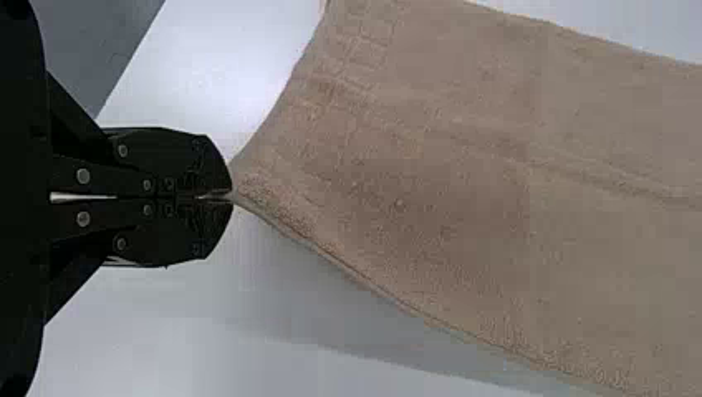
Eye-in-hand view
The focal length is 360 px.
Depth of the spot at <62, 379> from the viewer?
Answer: Roughly 8.5 inches from the viewpoint.
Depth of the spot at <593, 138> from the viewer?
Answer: Roughly 12.5 inches from the viewpoint.
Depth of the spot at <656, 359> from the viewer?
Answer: Roughly 9.8 inches from the viewpoint.
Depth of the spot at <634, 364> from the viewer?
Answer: Roughly 9.7 inches from the viewpoint.
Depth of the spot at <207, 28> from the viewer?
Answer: Roughly 13.2 inches from the viewpoint.
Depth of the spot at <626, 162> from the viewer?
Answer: Roughly 12.2 inches from the viewpoint.
